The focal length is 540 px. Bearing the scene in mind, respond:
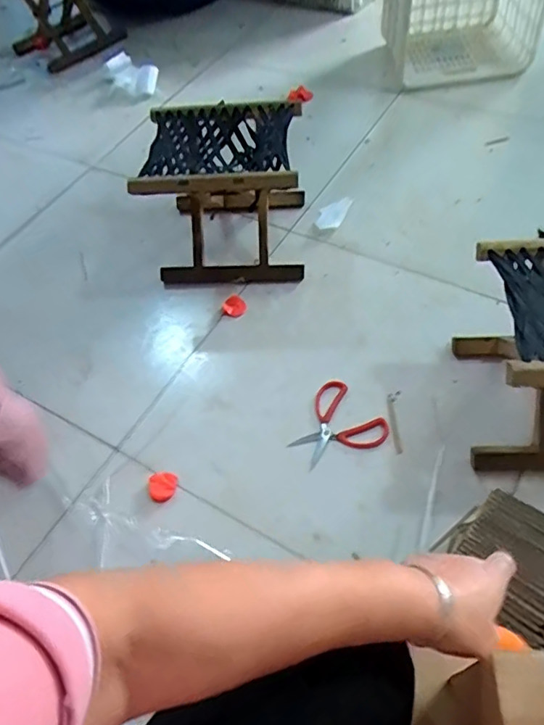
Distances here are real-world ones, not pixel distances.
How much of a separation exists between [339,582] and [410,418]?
620mm

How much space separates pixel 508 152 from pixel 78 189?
1.108 meters

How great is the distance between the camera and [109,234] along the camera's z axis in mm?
1241

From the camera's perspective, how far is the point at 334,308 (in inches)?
42.70

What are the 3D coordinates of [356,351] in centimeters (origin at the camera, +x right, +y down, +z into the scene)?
(16.0, -2.1, 102.4)

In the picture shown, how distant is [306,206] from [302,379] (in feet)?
1.680

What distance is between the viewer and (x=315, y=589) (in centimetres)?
33.0

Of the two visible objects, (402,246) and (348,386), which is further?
(402,246)

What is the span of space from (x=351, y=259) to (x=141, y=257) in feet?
1.521

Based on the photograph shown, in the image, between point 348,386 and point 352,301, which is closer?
point 348,386

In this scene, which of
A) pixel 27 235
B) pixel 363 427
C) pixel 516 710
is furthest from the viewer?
pixel 27 235

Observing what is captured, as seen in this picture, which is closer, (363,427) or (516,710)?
(516,710)

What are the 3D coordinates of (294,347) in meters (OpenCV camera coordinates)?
(0.042, -0.028, 1.028)

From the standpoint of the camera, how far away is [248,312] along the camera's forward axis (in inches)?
43.60

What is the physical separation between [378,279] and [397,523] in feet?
1.734

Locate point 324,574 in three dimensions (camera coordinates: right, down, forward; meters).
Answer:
(0.033, 0.132, 0.337)

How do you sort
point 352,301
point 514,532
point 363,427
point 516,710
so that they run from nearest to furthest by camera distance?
point 516,710, point 514,532, point 363,427, point 352,301

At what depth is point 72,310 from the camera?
1.271 m

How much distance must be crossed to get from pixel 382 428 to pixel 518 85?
1213mm

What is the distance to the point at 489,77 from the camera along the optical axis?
155.5cm

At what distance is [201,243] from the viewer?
1149mm

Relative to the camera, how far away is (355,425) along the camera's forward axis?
92.3cm

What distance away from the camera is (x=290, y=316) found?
1082 mm
